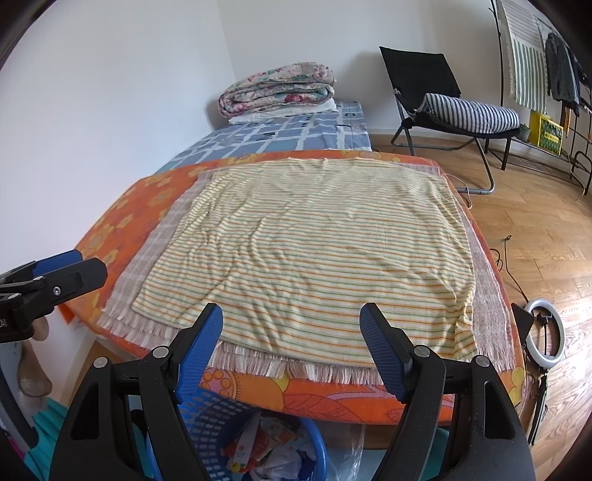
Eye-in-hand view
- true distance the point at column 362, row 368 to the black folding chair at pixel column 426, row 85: 1.65 m
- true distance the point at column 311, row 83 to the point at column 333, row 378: 1.37 m
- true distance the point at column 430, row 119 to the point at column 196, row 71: 1.41 m
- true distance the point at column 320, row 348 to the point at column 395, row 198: 0.31 m
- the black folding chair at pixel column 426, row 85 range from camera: 1.02 m
